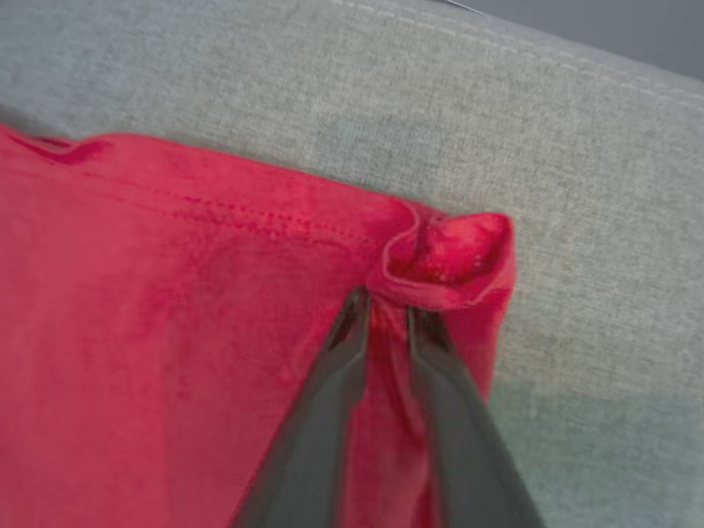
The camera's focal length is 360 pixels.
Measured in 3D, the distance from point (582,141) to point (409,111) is 5.4cm.
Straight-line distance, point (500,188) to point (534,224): 1.5cm.
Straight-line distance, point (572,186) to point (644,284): 3.6cm.
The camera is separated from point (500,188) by 10.8cm.
